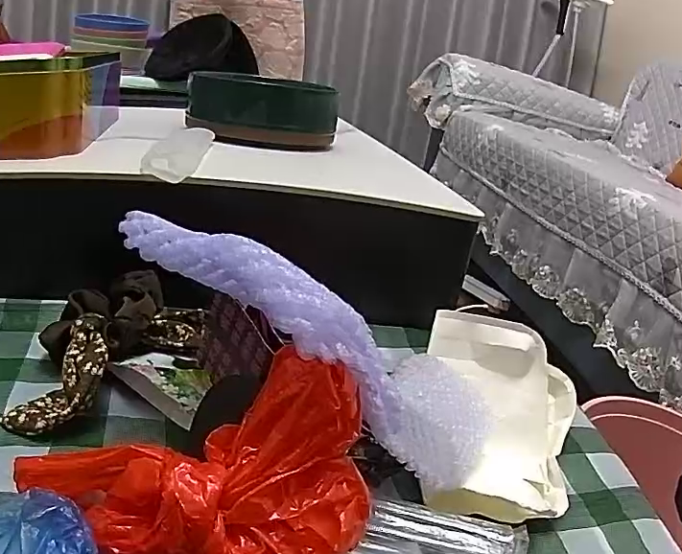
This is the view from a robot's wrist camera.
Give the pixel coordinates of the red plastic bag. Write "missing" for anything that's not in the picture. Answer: (252, 509)
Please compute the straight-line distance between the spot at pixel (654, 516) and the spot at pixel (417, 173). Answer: 35.2 cm.
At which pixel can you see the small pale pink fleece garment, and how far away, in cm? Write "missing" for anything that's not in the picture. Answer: missing
